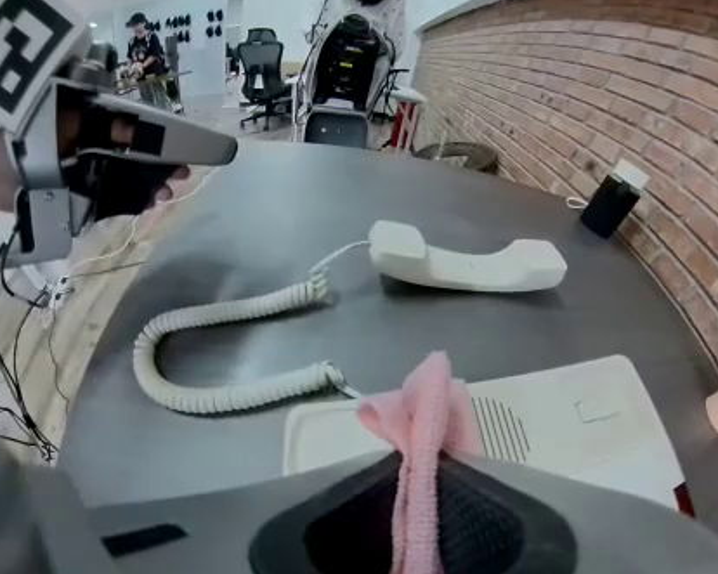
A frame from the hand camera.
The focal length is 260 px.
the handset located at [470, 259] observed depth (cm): 24
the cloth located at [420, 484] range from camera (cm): 8
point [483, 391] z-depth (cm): 12
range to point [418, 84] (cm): 286
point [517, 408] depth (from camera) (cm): 11
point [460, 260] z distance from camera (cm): 24
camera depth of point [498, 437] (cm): 10
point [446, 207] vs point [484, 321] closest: point [484, 321]
